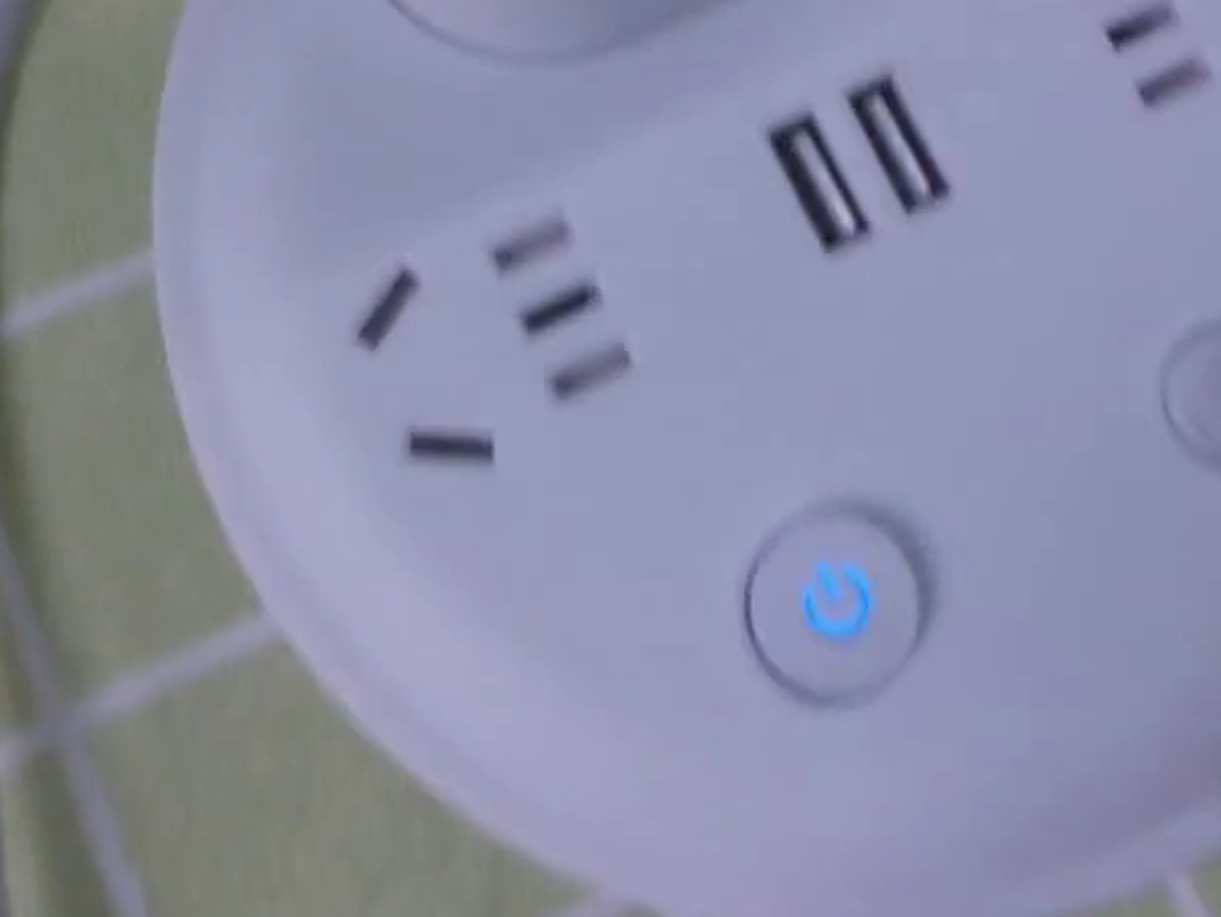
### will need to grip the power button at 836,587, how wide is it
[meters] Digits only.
0.015

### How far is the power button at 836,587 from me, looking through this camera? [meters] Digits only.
0.160

